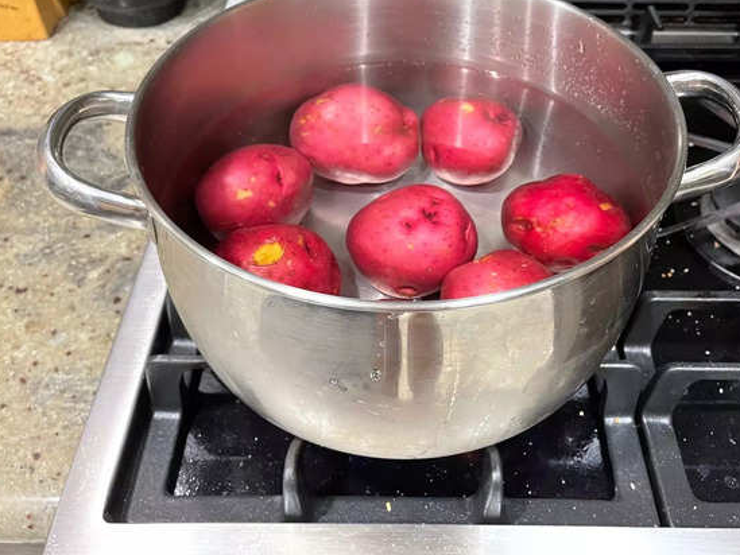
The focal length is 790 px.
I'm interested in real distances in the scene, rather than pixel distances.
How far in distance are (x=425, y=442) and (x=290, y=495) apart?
0.31 ft

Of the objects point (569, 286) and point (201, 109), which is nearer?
point (569, 286)

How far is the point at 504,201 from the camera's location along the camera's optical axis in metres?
0.57

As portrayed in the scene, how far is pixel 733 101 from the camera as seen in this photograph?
0.47 meters

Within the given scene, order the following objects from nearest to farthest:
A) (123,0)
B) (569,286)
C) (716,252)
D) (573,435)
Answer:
(569,286), (573,435), (716,252), (123,0)

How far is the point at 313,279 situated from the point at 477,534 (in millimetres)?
176

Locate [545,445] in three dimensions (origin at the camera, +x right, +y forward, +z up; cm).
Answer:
(11, 51, -11)

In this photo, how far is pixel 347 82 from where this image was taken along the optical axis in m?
0.64

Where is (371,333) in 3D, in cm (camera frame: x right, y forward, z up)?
(0, 35, -2)

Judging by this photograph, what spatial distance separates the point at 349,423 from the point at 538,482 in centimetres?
15

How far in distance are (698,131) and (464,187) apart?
0.24m

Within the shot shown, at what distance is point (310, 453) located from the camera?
1.68 ft

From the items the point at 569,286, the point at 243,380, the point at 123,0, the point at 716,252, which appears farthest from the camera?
the point at 123,0

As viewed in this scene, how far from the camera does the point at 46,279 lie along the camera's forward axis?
0.64 meters

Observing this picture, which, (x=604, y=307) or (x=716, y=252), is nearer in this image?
(x=604, y=307)

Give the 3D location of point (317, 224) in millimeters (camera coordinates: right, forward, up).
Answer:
(-41, 625, 42)

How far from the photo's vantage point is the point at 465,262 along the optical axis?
1.72 feet

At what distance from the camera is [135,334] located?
0.55 meters

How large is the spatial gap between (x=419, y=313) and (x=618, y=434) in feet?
0.75

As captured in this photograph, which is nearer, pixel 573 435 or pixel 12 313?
pixel 573 435

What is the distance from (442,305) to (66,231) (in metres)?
0.45

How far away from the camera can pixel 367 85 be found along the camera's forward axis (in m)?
0.65

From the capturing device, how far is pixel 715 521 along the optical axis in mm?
462
